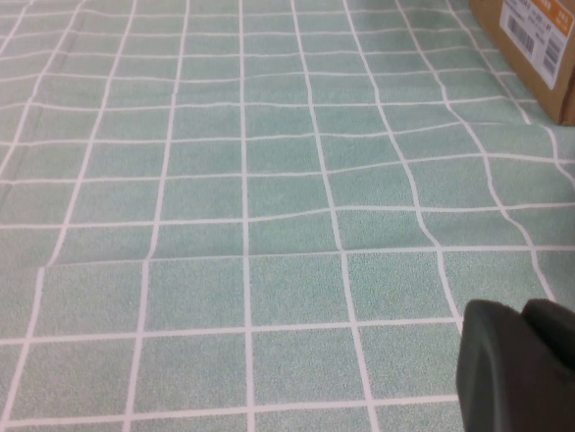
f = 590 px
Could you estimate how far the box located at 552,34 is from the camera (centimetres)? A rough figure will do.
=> 38
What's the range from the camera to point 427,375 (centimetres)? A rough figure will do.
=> 25
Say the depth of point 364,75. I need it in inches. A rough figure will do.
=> 18
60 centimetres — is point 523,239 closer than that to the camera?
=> yes
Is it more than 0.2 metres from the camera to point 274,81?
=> yes
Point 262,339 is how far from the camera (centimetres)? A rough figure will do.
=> 26
